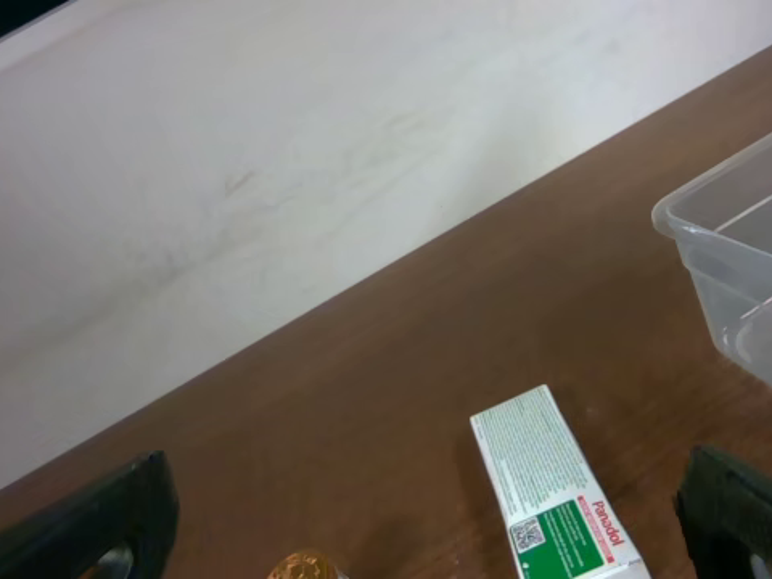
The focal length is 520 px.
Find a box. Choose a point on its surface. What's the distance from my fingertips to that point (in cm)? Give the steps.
Where the fingertips would meet: pixel (428, 475), depth ~ 9.5 cm
Box: pixel (565, 529), depth ~ 23.3 cm
Ahead = object depth - fingertip depth = 23.3 - 9.5 = 13.8 cm
Right of the fingertips ~ 6.0 cm
Down from the fingertips ~ 7.3 cm
Straight-line distance = sqrt(ahead**2 + right**2 + down**2) = sqrt(13.8**2 + 6.0**2 + 7.3**2) = 16.7 cm
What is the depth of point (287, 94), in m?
0.54
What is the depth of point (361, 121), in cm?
56.9
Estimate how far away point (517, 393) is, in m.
0.36
